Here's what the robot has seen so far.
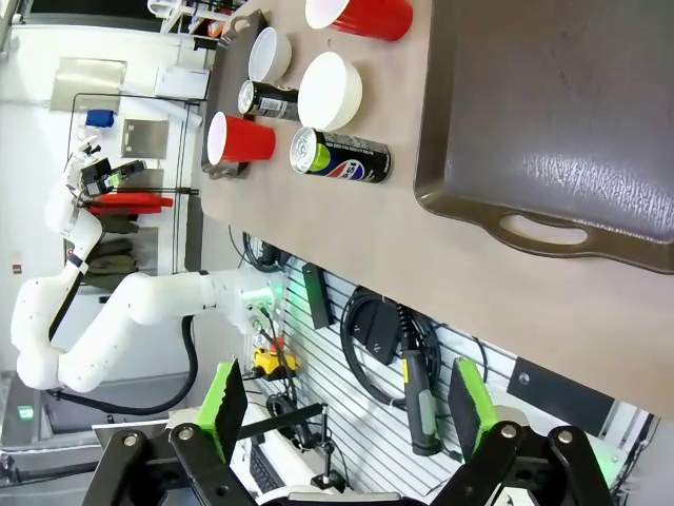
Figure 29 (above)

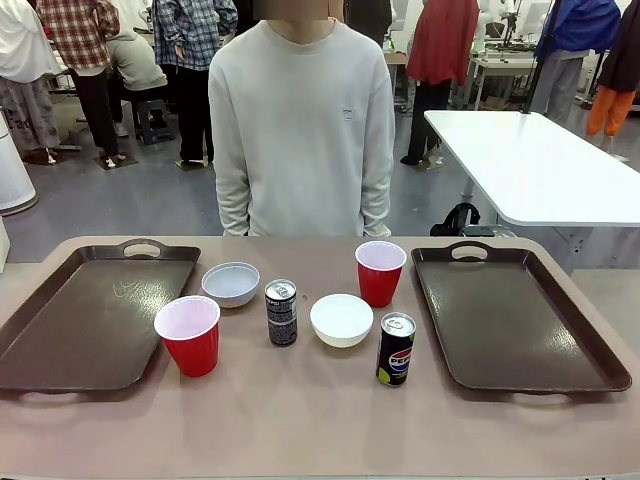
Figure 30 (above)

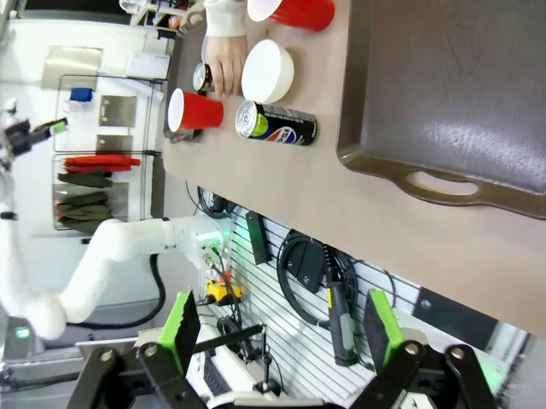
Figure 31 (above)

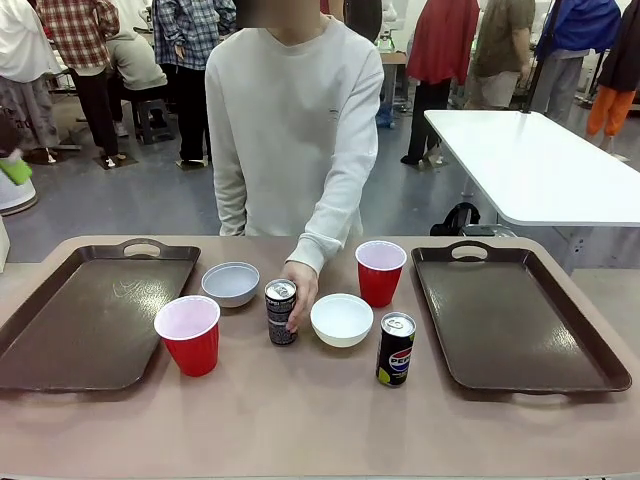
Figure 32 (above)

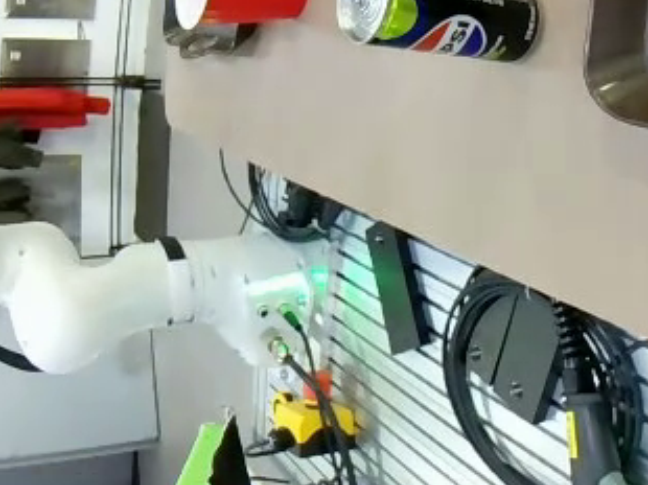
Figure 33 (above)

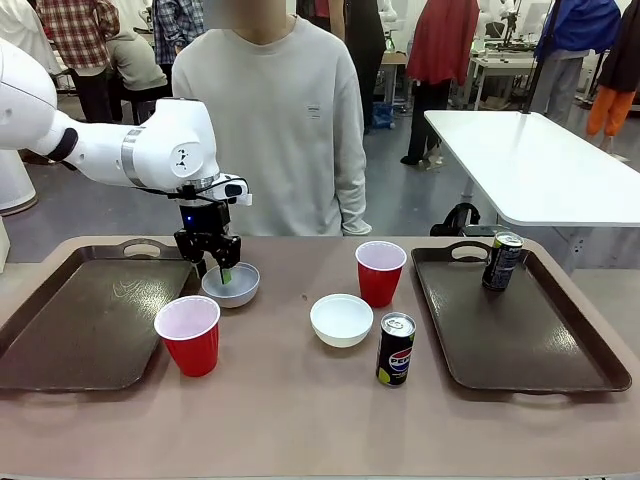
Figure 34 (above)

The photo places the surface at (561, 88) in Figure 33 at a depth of 42.9 centimetres.
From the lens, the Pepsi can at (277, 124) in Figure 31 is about 40.6 centimetres away.
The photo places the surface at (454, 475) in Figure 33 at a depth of 78.4 centimetres.
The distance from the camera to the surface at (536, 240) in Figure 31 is 22.2 centimetres.
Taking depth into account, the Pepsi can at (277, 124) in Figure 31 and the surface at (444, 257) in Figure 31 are 26.9 centimetres apart.
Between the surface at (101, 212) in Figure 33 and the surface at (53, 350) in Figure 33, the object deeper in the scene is the surface at (101, 212) in Figure 33.
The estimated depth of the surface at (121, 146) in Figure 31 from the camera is 369.9 centimetres.
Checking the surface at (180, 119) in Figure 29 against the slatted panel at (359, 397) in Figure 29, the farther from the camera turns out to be the surface at (180, 119) in Figure 29.
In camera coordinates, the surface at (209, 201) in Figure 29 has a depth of 101.3 centimetres.
